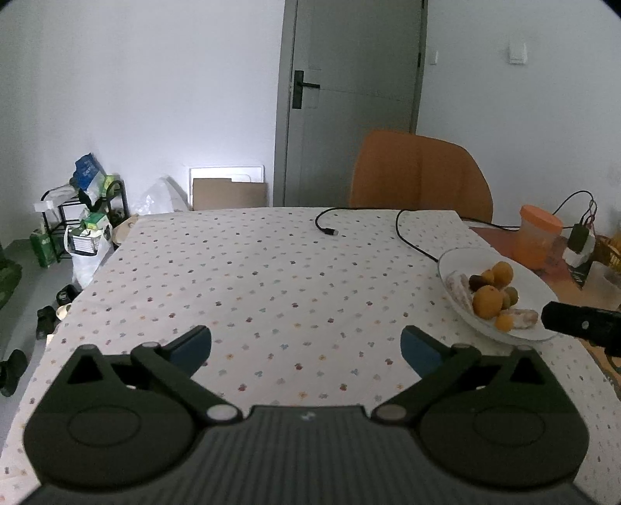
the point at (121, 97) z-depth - 126 centimeters
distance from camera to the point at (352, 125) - 159 centimeters
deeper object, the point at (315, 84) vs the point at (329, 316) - the point at (315, 84)
